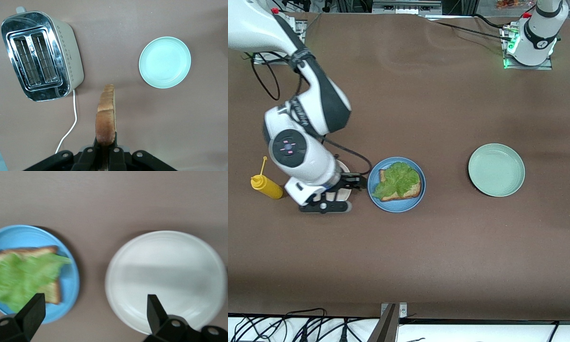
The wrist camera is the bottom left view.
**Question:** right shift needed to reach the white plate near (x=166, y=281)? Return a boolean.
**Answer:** true

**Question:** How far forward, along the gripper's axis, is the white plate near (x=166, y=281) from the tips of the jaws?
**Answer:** around 14.6 centimeters

